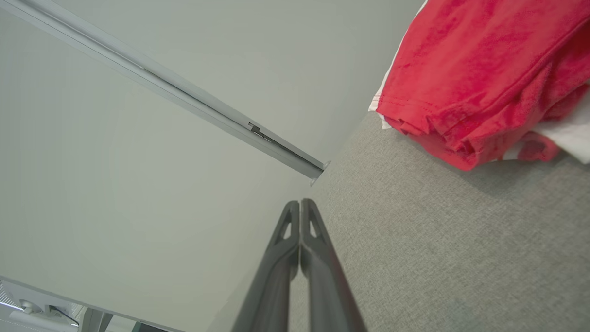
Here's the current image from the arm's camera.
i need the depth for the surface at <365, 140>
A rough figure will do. 0.37 m
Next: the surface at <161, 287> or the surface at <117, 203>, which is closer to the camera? the surface at <117, 203>
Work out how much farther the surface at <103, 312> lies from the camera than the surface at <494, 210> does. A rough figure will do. 0.80 m
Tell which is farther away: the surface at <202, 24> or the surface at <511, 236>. the surface at <202, 24>
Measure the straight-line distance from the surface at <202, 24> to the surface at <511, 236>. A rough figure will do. 0.72 m
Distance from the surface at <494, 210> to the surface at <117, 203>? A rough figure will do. 0.97 m
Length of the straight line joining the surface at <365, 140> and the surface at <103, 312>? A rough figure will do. 1.28 m
